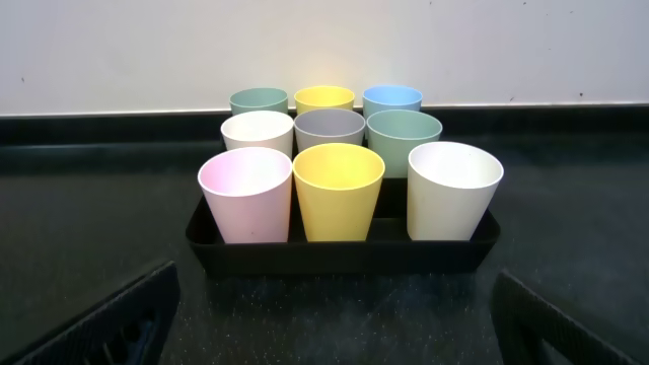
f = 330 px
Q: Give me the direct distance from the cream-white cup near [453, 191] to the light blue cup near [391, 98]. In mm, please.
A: approx 216 mm
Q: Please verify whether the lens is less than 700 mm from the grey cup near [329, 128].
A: yes
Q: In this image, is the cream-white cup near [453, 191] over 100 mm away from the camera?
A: yes
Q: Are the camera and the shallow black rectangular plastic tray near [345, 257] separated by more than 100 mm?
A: yes
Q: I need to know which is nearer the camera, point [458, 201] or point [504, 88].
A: Point [458, 201] is closer to the camera.
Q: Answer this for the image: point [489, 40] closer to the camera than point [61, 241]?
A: no
